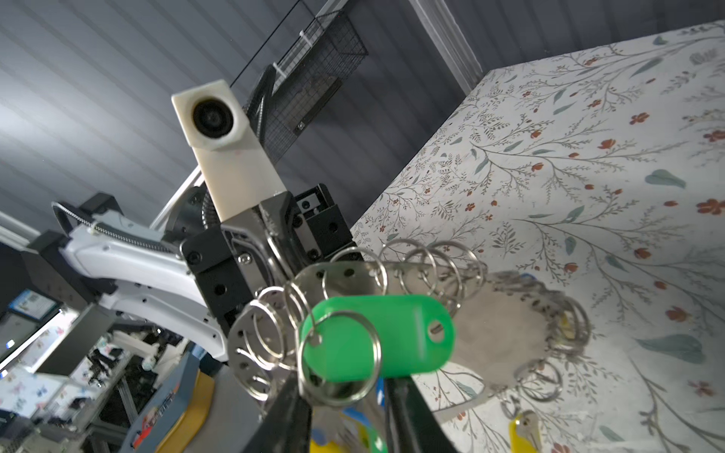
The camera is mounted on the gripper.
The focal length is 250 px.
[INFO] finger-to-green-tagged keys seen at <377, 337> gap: 3.5 cm.
